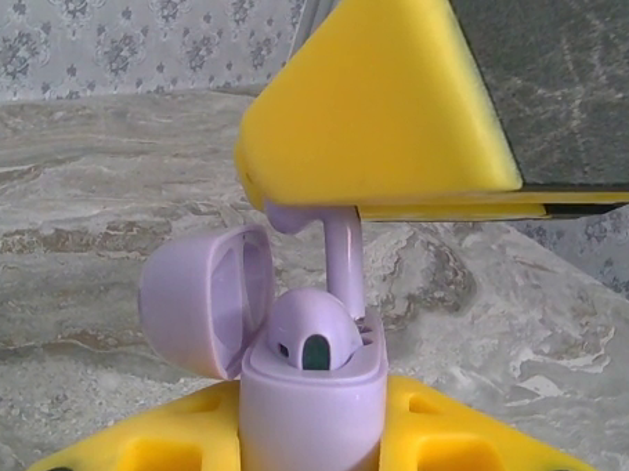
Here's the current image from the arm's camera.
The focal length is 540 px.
(1) camera to the case at pixel (311, 431) distance pls
Answer in cm.
Solution: 6.7 centimetres
(2) Measure the straight-line distance from the spot at pixel (602, 279) to the case at pixel (311, 431). Answer in cm.
Solution: 69.1 centimetres
(3) Is the spot at pixel (53, 152) or is the spot at pixel (329, 361) the farther one from the camera?
Solution: The spot at pixel (53, 152)
(4) distance camera the spot at pixel (602, 279)
Answer in cm.
Solution: 66.5 centimetres
(5) What distance is the spot at pixel (320, 315) from the camera at, in cm?
Solution: 7.2 centimetres
